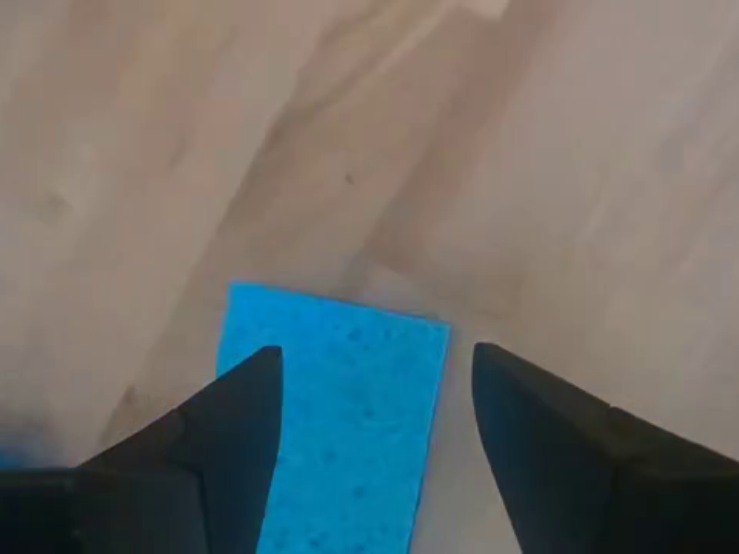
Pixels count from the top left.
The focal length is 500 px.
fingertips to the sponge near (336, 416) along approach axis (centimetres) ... 1.9
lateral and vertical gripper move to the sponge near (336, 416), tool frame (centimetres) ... 1.0 to the left and 2.7 down
